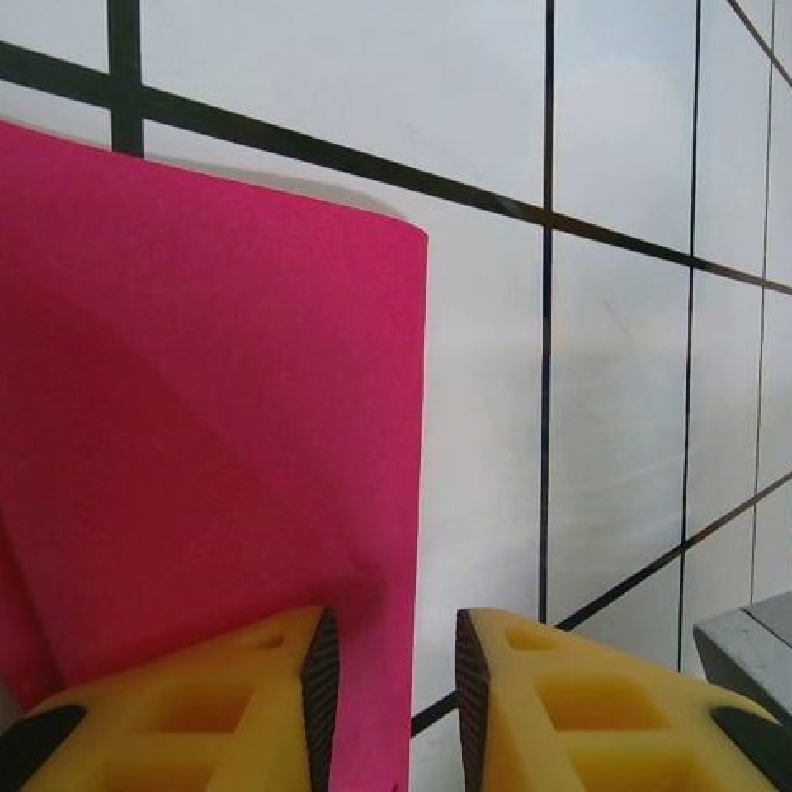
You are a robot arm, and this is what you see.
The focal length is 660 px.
In the wrist view, how should the gripper be shifted to sit in line with the paper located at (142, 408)? Reply in plain English.
Answer: The offset is 1.2in left and 1.5in up.
Tell me the distance from the viewpoint to the paper. Reply in plain English.
Answer: Maybe 3.0in.
